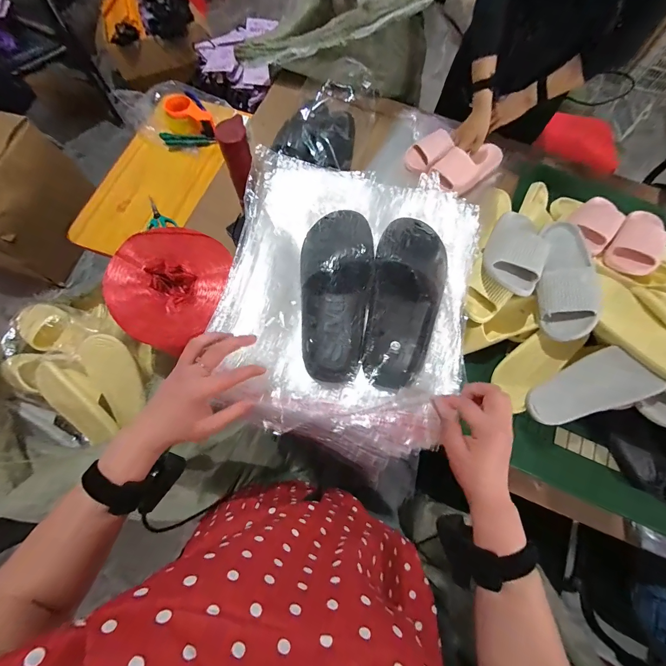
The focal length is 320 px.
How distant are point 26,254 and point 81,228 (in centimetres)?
91.4

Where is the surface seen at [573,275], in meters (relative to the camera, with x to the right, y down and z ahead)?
(0.503, -0.121, 0.663)

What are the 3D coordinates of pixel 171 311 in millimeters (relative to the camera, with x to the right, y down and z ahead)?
(-345, -46, 685)

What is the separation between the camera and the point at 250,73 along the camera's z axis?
4.051 ft

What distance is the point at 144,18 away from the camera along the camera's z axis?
1639mm

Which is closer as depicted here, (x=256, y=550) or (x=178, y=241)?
(x=256, y=550)

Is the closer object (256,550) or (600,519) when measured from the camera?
(256,550)

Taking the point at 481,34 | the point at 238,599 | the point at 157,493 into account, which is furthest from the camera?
the point at 481,34

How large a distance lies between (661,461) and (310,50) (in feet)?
4.758

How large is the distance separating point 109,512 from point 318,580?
0.241m

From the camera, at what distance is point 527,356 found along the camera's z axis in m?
0.722

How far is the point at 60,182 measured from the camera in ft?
4.821

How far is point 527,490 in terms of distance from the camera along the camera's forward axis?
2.282ft

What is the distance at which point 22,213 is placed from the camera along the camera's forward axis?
52.72 inches

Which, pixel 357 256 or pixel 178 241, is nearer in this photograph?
pixel 357 256

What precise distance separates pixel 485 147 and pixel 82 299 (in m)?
1.246

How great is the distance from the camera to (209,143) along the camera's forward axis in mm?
985

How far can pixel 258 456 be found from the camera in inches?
38.00

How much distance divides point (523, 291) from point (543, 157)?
2.523 feet

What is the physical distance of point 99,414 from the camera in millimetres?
805

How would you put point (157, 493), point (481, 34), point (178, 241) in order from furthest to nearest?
point (481, 34)
point (178, 241)
point (157, 493)

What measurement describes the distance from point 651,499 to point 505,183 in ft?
2.977

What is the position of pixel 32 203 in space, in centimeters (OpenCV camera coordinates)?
(-128.0, -55.1, 136.5)
